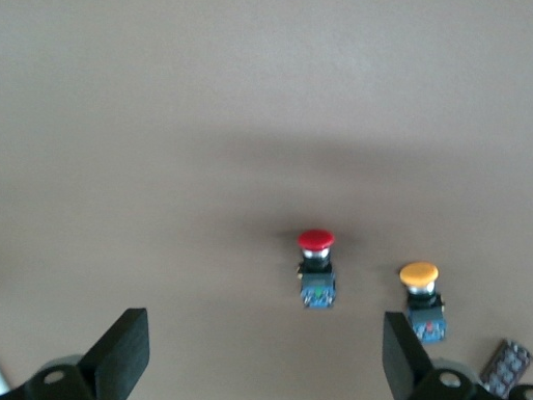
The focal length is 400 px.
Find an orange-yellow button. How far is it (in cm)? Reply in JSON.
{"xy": [418, 276], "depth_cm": 41.3}
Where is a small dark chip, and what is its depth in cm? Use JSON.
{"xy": [505, 368], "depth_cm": 42.8}
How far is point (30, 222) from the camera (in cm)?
46.5
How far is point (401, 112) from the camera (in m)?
0.407
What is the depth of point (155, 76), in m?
0.421
